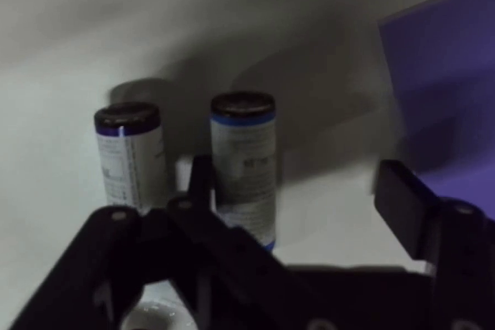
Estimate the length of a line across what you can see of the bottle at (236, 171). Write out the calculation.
Real size: about 2.2 cm
Opposite edges: (215, 172), (276, 170)
Size in pixels = sqrt((276 - 215)^2 + (172 - 170)^2) = 61 px
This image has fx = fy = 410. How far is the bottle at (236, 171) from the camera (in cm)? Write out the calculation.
Distance = focal length * real size / size in pixels = 410 * 2.2 / 61 = 14.8 cm
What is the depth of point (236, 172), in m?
0.14
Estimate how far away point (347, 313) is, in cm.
8.3
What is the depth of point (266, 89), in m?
0.16
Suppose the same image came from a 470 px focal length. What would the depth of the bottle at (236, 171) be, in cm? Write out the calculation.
Distance = focal length * real size / size in pixels = 470 * 2.2 / 61 = 17.0 cm
